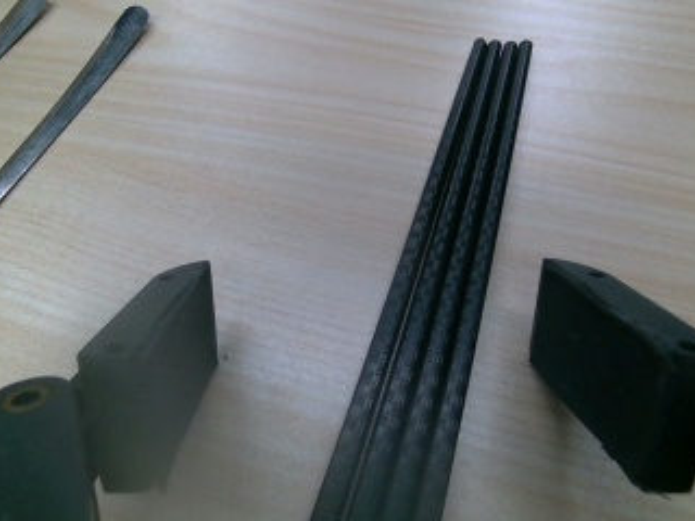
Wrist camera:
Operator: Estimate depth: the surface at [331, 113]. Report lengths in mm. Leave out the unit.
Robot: 143
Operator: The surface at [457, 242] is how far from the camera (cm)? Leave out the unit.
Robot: 12
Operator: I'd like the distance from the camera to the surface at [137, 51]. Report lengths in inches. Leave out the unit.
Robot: 6
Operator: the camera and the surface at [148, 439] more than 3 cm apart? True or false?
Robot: true
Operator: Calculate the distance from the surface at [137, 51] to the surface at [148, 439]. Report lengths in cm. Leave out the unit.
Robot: 14
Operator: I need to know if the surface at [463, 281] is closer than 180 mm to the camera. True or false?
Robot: true
